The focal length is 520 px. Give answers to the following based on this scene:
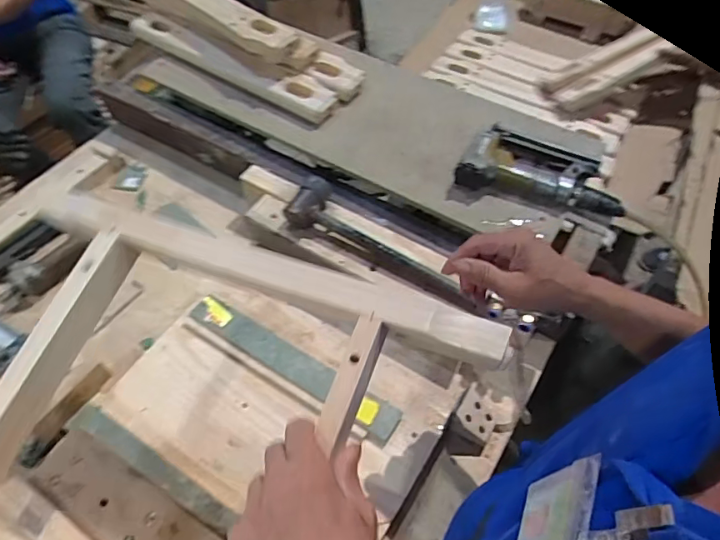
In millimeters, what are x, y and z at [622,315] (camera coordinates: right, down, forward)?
(261, 45, 514)

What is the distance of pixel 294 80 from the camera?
0.92 m

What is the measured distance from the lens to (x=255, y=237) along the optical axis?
868 millimetres

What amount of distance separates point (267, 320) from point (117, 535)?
33.9 centimetres

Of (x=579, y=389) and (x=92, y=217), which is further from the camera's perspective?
(x=579, y=389)

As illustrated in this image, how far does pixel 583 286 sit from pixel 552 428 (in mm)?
1008

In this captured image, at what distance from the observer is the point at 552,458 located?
41.0 cm

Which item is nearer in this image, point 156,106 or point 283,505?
point 283,505

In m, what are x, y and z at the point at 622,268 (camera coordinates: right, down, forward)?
(0.930, -0.004, 1.832)

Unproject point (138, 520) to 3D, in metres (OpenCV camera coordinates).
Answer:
(-0.253, 0.286, 0.590)

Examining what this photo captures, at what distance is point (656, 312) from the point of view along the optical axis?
0.51 m

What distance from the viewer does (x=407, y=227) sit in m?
0.81

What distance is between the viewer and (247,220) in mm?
854

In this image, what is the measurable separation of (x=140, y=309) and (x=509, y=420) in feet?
1.96

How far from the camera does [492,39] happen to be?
1.36 m

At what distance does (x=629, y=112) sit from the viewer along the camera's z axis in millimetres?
1209

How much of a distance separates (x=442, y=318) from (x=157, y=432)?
18.82 inches

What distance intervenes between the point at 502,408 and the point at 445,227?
281 millimetres

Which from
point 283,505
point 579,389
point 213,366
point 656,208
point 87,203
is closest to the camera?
point 283,505

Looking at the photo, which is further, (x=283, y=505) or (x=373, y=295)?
(x=373, y=295)

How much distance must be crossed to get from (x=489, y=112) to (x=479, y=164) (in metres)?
0.17

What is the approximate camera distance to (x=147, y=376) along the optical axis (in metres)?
0.76

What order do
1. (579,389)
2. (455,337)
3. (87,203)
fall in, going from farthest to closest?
1. (579,389)
2. (87,203)
3. (455,337)
